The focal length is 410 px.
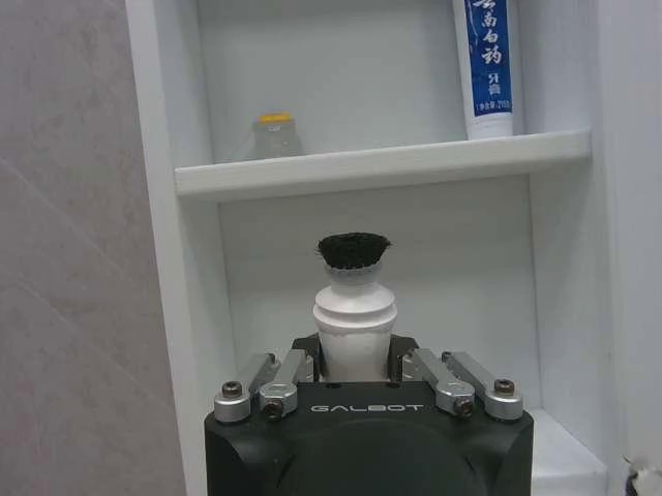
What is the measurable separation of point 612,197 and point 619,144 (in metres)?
0.031

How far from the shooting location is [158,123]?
0.844 feet

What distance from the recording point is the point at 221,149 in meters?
0.357

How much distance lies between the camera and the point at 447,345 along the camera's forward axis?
0.360 m

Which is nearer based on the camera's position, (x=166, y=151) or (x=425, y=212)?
(x=166, y=151)

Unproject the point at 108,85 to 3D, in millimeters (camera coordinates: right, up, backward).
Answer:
(-194, 146, -350)

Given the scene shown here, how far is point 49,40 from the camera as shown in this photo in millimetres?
347

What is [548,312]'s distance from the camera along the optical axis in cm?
32.8

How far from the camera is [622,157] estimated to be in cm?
23.1

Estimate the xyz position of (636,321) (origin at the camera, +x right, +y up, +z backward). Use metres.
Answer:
(0.177, -0.040, -0.234)

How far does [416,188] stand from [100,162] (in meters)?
0.273

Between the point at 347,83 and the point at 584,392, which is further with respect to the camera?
the point at 347,83

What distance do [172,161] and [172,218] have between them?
0.121 ft

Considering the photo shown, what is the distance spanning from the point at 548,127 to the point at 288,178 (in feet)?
0.657

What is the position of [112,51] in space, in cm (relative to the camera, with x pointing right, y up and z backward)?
(-18.9, 17.5, -34.8)

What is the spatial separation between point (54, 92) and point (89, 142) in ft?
0.181

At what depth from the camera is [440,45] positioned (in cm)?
34.5

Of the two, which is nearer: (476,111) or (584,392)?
(584,392)

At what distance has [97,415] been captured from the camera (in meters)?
0.354

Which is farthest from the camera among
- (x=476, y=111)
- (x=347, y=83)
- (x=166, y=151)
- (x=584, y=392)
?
(x=347, y=83)

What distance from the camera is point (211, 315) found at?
0.992 feet

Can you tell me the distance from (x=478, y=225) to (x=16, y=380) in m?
0.426

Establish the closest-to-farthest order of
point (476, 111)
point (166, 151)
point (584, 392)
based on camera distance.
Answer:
point (166, 151)
point (584, 392)
point (476, 111)
